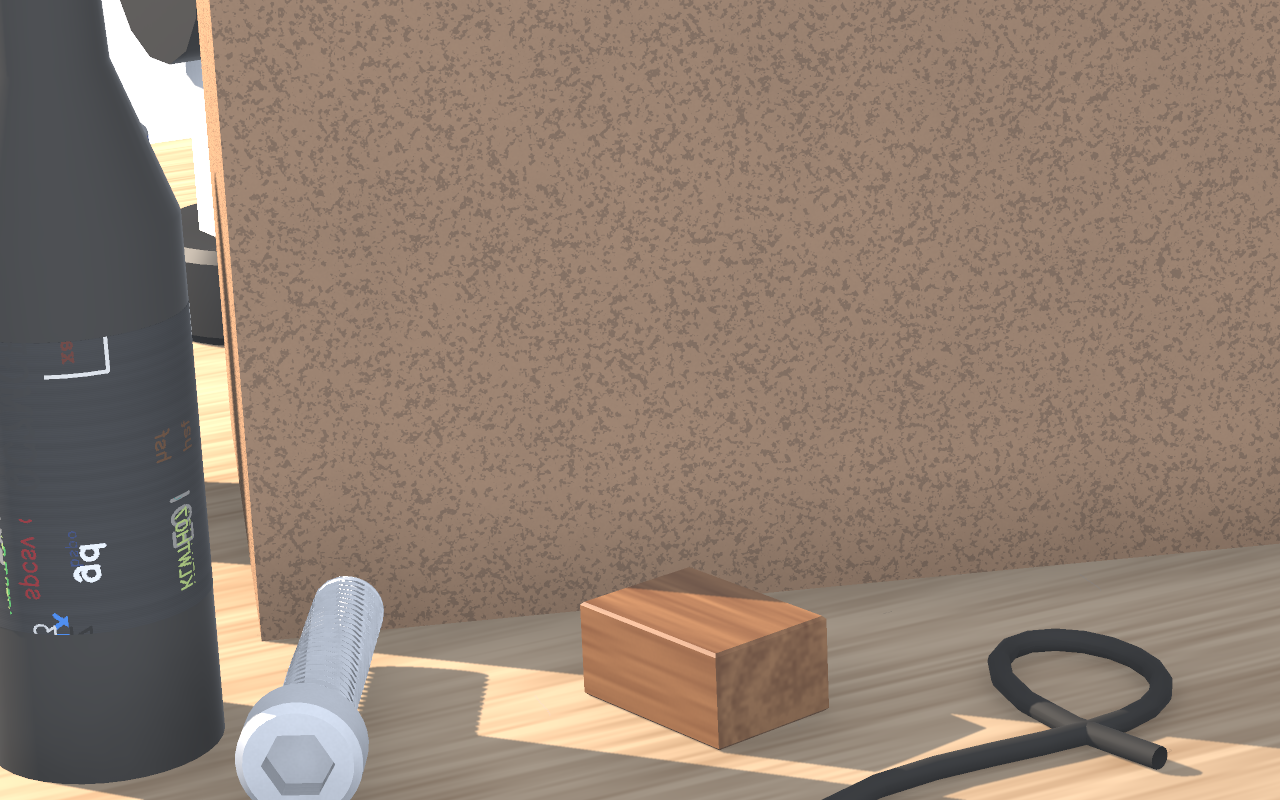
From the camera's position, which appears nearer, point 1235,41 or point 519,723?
point 519,723

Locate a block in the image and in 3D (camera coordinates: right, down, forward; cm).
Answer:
[705, 657], at (1.6, 6.4, 85.1)

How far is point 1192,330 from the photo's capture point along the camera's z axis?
0.96m

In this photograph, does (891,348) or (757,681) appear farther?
(891,348)

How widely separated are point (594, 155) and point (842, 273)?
7.7 cm

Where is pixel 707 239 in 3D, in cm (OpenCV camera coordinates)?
(1.8, -4.4, 92.9)

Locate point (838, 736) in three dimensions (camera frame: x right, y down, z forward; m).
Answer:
(0.050, 0.085, 0.862)

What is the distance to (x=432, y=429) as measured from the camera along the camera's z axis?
3.060ft

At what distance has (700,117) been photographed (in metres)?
0.92

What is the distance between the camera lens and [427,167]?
2.990 feet

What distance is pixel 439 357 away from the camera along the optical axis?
927 mm

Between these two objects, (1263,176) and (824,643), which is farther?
(1263,176)

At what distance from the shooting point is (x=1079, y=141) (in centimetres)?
93.8

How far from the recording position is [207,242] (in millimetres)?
1226

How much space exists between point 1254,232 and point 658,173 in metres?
0.17

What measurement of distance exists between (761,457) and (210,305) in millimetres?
329

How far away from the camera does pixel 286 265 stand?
91.3cm

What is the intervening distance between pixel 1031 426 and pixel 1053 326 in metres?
0.03
